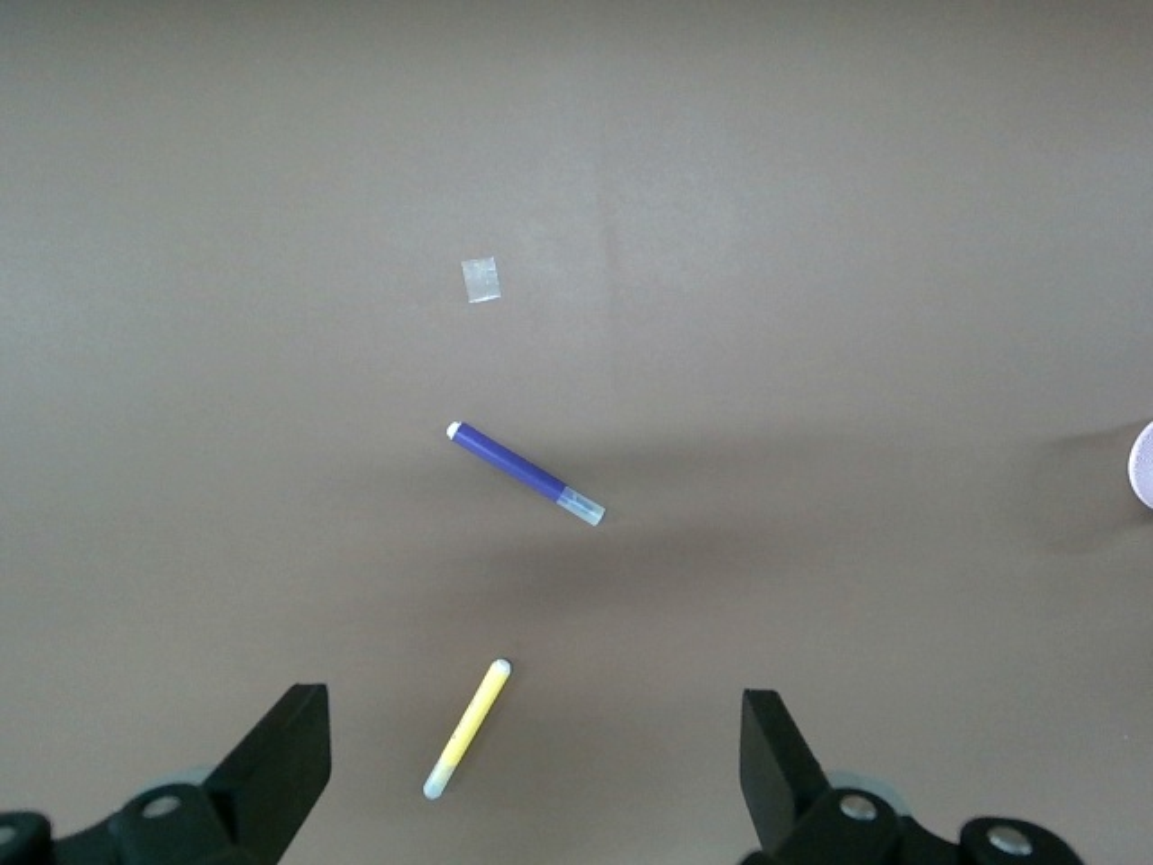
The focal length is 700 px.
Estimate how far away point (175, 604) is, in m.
0.559
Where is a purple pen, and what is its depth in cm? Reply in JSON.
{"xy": [462, 433], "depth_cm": 52.4}
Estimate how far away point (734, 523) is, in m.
0.533
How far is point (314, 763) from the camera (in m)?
0.143
